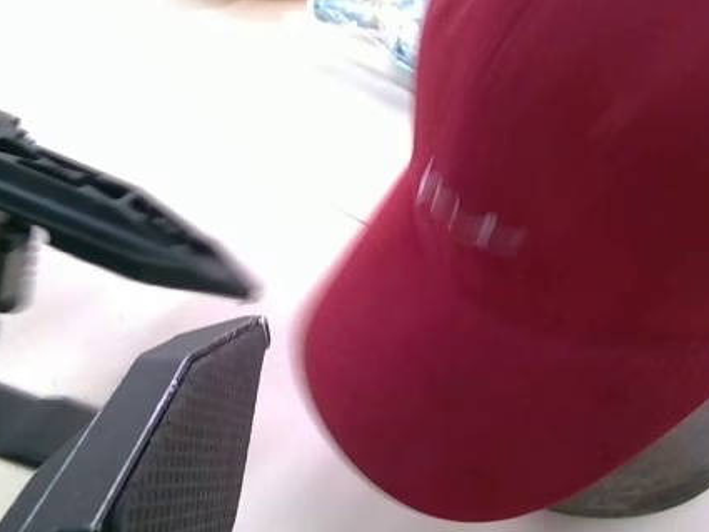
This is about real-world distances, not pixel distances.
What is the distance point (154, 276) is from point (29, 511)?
12.4cm

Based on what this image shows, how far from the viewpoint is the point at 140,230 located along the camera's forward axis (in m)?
0.178

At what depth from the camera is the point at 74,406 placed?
0.653 ft

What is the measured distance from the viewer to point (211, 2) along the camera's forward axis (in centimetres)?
69.2

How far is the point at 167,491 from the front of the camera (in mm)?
67

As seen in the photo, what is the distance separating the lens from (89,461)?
0.210 feet

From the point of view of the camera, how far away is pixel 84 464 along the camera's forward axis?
0.064m

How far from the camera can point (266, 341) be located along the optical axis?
0.349ft

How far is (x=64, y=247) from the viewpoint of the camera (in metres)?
0.186

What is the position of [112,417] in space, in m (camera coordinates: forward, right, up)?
(0.070, -0.025, -0.016)

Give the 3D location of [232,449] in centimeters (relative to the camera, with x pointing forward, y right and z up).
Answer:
(8.9, -1.6, -2.5)

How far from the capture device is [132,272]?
0.181 metres

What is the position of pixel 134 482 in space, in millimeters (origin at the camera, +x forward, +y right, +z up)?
(61, -20, -20)
